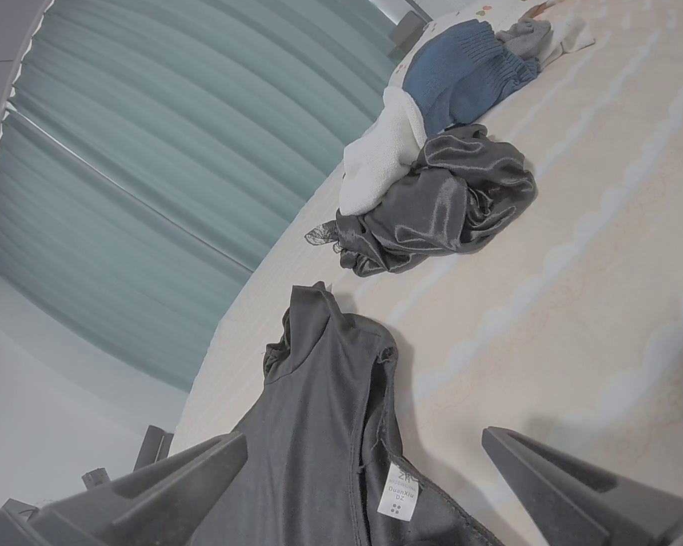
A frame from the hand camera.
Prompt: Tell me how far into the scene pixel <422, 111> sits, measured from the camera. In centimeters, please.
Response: Pixel <422, 111> lies at roughly 27.0 centimeters from the camera.

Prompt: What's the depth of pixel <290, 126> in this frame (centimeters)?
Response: Pixel <290, 126> is at a depth of 136.7 centimeters.

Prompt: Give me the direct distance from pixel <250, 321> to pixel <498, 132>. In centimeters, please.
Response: The actual distance between pixel <250, 321> and pixel <498, 132> is close to 72.5 centimeters.

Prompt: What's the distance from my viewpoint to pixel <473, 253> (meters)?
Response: Pixel <473, 253> appears at a camera distance of 0.188 meters.

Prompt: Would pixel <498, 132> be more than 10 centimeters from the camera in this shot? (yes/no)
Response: Yes

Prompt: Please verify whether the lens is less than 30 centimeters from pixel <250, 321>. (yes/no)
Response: No

